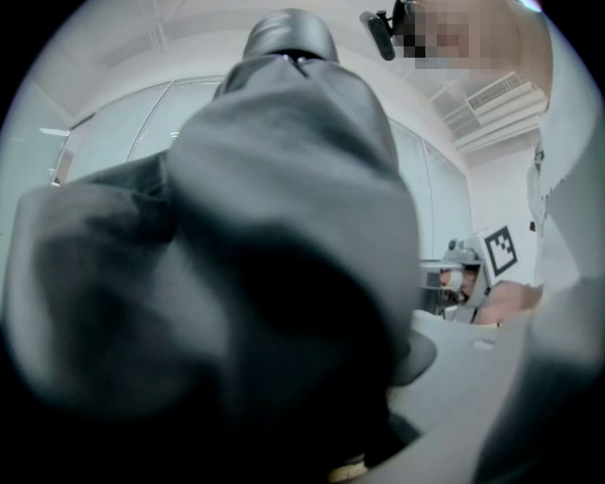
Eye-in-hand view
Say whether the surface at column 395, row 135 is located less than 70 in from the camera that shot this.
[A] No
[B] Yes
B
